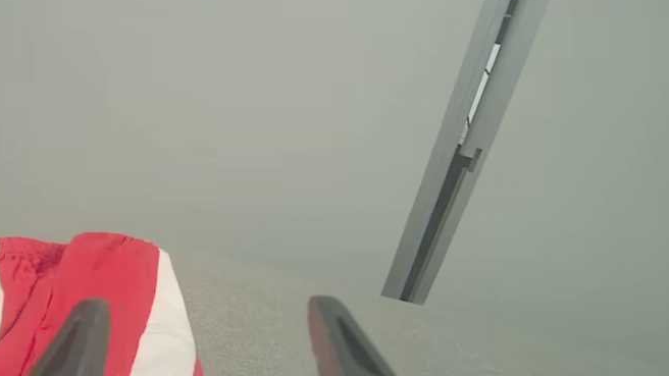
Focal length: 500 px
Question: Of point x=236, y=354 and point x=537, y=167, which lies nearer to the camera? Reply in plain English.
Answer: Point x=236, y=354 sits closer.

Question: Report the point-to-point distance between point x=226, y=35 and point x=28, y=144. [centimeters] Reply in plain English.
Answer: ~37.4 cm

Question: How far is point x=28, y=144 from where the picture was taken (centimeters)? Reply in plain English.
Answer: About 76.3 cm.

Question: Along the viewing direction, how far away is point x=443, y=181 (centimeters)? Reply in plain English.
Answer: Roughly 79.1 cm from the viewpoint.

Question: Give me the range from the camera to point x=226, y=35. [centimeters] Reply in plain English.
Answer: The camera is 73.3 cm from point x=226, y=35.

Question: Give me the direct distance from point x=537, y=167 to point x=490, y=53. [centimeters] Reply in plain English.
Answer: ~17.2 cm

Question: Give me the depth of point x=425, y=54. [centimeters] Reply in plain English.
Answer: Roughly 74.6 cm from the viewpoint.

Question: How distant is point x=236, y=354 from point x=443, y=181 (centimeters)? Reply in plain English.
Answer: About 52.5 cm.

